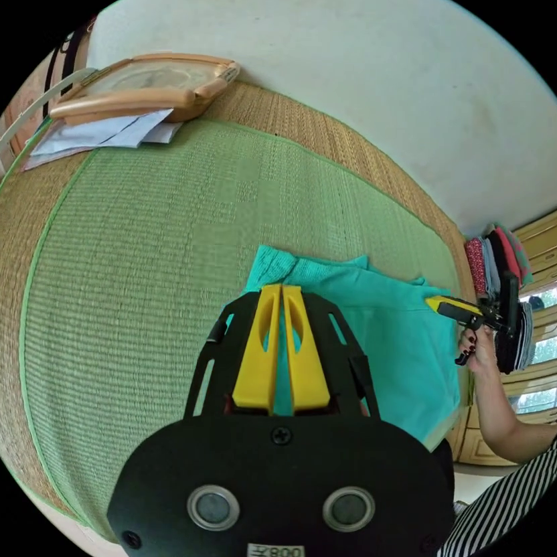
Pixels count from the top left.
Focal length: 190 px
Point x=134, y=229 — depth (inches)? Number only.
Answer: 7.2
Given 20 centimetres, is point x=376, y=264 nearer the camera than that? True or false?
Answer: False
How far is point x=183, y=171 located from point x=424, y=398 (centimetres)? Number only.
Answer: 61.4
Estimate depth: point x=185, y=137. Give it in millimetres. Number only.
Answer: 248
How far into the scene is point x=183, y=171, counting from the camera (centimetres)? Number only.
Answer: 23.0
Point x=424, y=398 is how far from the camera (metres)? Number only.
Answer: 0.283
